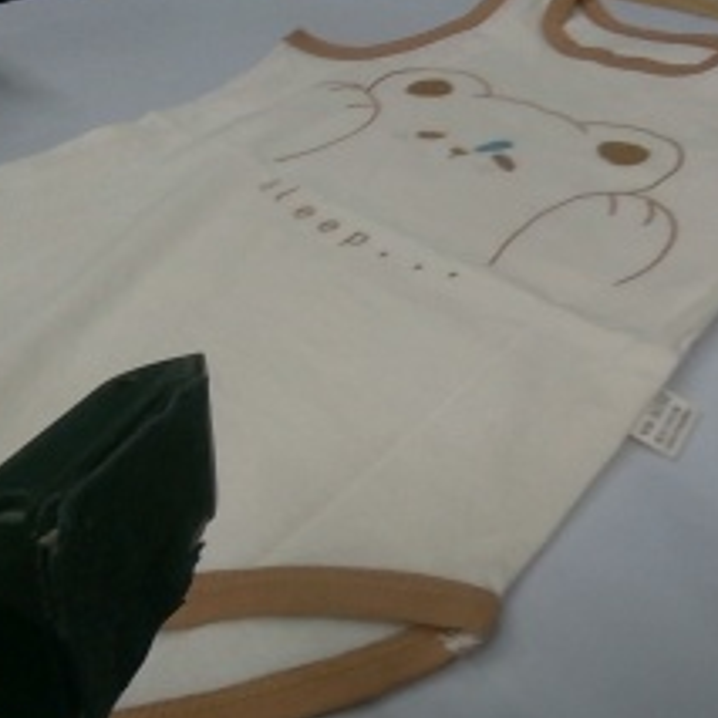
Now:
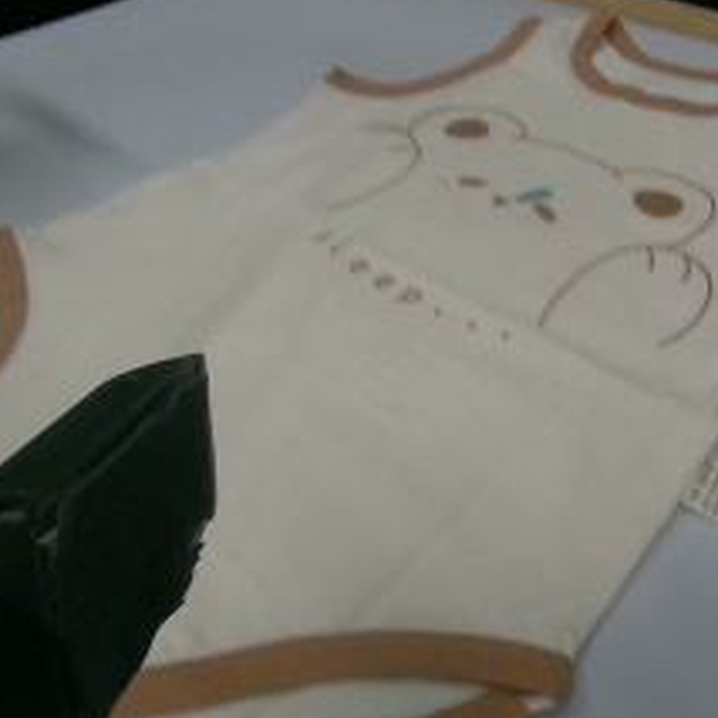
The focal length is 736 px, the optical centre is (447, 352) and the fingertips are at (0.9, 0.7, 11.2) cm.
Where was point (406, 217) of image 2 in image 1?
[358, 167]
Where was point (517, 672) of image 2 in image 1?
[438, 610]
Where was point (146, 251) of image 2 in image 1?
[81, 196]
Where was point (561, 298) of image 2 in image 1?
[514, 240]
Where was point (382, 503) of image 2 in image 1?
[304, 438]
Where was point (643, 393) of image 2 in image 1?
[596, 329]
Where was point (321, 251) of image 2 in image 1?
[266, 197]
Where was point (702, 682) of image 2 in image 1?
[646, 622]
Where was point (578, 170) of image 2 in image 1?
[541, 124]
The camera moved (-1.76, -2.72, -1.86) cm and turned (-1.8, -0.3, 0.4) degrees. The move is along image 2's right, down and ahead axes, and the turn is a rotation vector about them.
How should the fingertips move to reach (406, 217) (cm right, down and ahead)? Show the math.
Same point in image 1: (358, 167)
Lens distortion: small
Without the rotation = (358, 167) rotated by (1.8, 0.3, -0.4) degrees = (360, 143)
Disparity in y = 143 − 217 = -74 px
Pixels from centre = 143 − 352 = -209 px
Depth = (focal length × move down − pixels from centre × move ahead) ÷ disparity = (736 × (-2.72) − (-209) × (-1.86)) ÷ (-74) = (-2001.92 − 388.74) ÷ (-74) = -2390.66 ÷ (-74) = 32.3 cm
Right of the camera = (x − centre x) × depth ÷ focal length = (406 − 447) × 32.3 ÷ 736 = -1.8 cm
Down from the camera = (y − centre y) × depth ÷ focal length = (217 − 352) × 32.3 ÷ 736 = -5.9 cm
From the fingertips = (right, down, depth) − fingertips = (-1.8, -5.9, 32.3) − (0.9, 0.7, 11.2) = (-2.7, -6.6, 21.1) cm
If I closed now, would that point be between the fingertips? no
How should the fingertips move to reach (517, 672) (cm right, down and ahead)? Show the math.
Same point in image 1: (438, 610)
Lens distortion: small
Without the rotation = (438, 610) rotated by (1.8, 0.3, -0.4) degrees = (444, 584)
Disparity in y = 584 − 672 = -88 px
Pixels from centre = 584 − 352 = 232 px
Depth = (focal length × move down − pixels from centre × move ahead) ÷ disparity = (736 × (-2.72) − 232 × (-1.86)) ÷ (-88) = (-2001.92 − (-431.52)) ÷ (-88) = -1570.4 ÷ (-88) = 17.8 cm
Right of the camera = (x − centre x) × depth ÷ focal length = (517 − 447) × 17.8 ÷ 736 = 1.7 cm
Down from the camera = (y − centre y) × depth ÷ focal length = (672 − 352) × 17.8 ÷ 736 = 7.7 cm
From the fingertips = (right, down, depth) − fingertips = (1.7, 7.7, 17.8) − (0.9, 0.7, 11.2) = (0.8, 7.0, 6.6) cm
If I closed now, would that point be between the fingertips? no
